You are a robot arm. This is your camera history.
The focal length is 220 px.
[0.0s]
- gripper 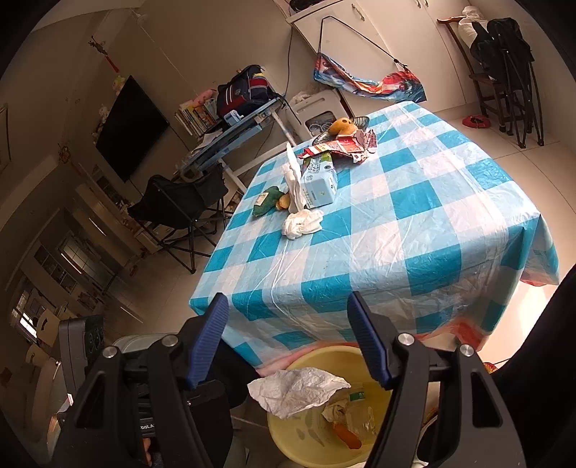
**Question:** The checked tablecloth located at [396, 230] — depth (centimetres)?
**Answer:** 20.8 cm

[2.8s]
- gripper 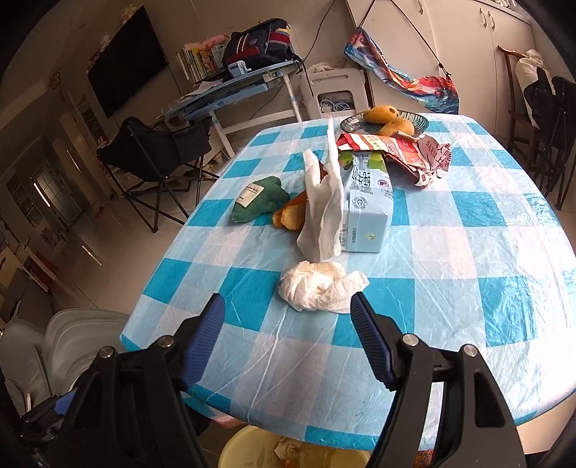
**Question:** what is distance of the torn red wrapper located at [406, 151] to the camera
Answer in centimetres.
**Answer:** 21.5 cm

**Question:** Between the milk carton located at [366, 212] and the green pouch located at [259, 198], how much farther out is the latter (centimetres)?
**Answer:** 9.4 cm

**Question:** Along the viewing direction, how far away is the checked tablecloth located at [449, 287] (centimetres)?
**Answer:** 12.7 cm

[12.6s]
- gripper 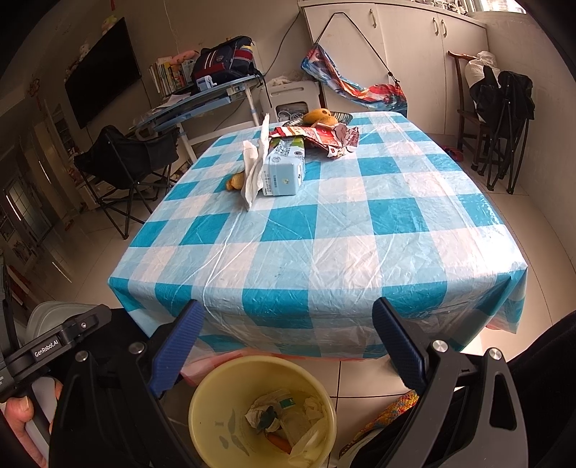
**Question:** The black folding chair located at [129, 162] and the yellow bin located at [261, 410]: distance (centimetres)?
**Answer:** 113.1 cm

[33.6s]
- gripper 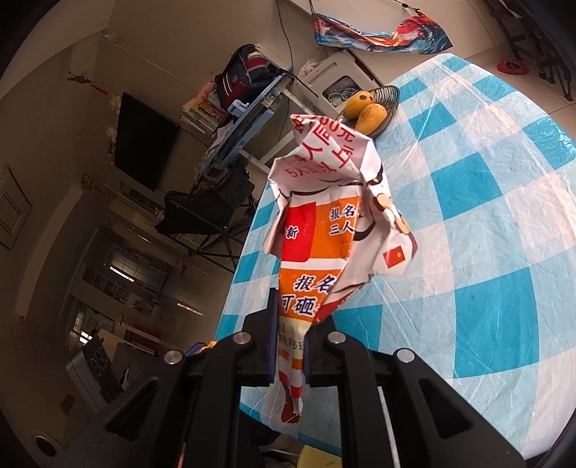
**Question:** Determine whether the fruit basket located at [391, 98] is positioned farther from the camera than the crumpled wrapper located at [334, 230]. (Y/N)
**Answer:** Y

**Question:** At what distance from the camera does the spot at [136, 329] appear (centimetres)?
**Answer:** 261.8 cm

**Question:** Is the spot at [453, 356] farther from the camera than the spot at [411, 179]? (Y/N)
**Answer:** N

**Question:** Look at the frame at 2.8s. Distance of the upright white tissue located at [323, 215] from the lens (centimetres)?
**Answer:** 15.5 cm

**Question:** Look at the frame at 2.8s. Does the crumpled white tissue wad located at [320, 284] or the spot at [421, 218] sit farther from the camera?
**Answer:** The spot at [421, 218]

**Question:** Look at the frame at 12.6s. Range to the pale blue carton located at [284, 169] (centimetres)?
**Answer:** 24.4 cm

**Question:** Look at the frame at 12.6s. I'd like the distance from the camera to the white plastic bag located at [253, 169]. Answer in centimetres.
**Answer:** 24.9 cm

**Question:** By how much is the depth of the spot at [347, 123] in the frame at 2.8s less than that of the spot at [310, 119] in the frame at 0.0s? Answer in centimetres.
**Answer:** 91.3 cm

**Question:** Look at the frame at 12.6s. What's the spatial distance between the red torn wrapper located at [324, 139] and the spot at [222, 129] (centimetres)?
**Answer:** 145.9 cm

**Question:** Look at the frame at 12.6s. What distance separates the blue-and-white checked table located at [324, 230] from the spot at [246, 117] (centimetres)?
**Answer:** 150.0 cm

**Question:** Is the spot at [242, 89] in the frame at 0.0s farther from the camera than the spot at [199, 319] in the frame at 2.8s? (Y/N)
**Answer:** Y

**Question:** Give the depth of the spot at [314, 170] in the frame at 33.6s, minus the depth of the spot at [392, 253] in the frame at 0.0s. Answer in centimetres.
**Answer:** -9.7 cm

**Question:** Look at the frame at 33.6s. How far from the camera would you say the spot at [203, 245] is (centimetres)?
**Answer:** 142.9 cm

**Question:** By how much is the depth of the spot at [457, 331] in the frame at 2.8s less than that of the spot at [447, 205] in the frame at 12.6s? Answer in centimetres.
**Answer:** 8.4 cm

